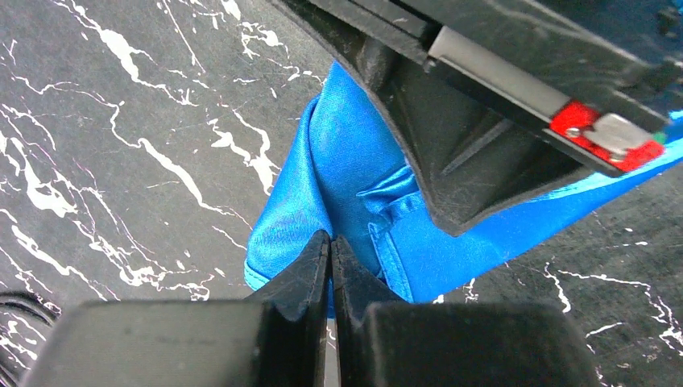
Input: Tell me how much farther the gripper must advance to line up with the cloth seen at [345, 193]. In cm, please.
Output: Around 1.2 centimetres
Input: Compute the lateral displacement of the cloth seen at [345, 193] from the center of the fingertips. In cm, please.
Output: Right: 0.6 centimetres
